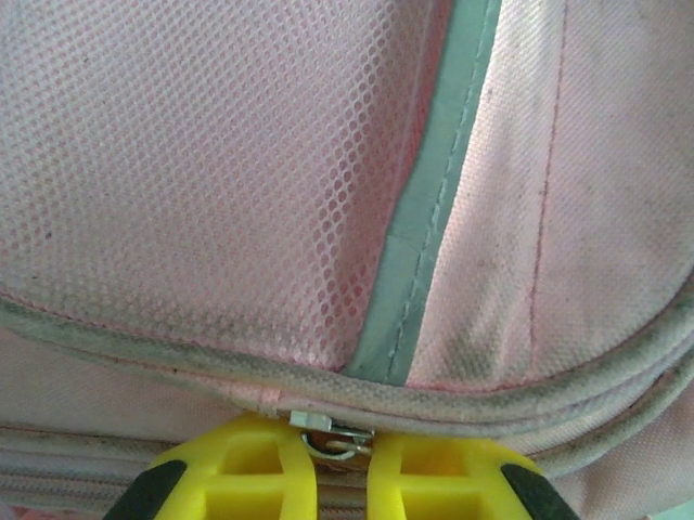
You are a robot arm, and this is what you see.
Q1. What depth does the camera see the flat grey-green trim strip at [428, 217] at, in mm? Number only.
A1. 65

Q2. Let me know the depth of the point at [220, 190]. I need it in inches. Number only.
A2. 2.8

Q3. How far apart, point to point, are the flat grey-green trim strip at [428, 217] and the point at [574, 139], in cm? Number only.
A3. 3.3

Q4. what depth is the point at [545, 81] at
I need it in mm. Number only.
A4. 73

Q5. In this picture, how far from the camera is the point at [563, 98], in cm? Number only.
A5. 7.5

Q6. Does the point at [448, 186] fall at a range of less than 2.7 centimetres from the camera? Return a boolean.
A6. False

